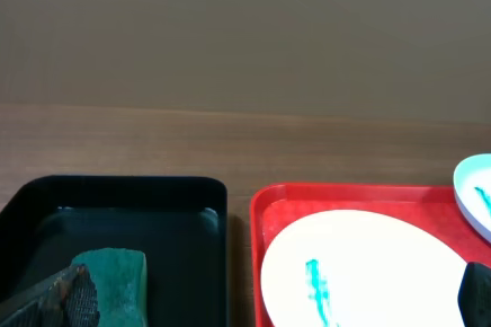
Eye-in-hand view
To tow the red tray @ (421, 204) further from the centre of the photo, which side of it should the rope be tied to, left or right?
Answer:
right
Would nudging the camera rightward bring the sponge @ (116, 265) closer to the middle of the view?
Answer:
no
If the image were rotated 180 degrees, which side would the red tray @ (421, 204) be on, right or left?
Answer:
left
